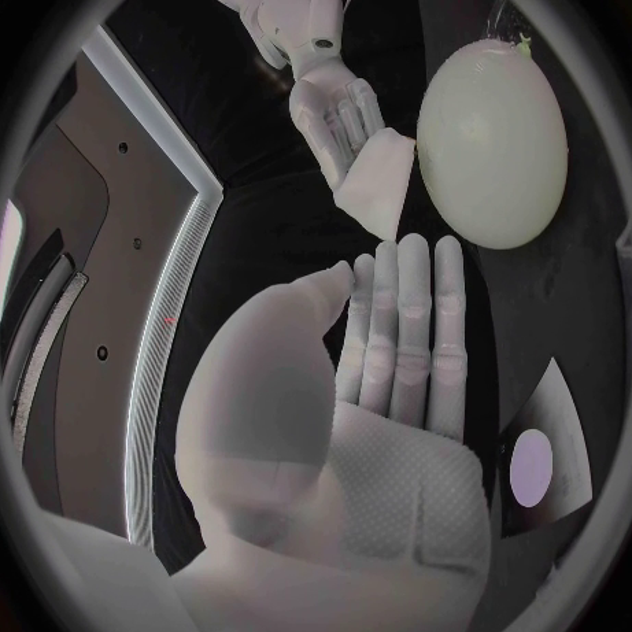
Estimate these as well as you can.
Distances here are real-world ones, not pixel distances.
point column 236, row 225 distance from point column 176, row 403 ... 1.13 m
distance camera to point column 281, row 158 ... 1.16 m
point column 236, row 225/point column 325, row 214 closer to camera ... point column 325, row 214
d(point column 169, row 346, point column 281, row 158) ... 1.45 m
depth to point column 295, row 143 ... 1.04 m
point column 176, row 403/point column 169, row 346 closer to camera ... point column 176, row 403
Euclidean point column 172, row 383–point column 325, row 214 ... 1.40 m
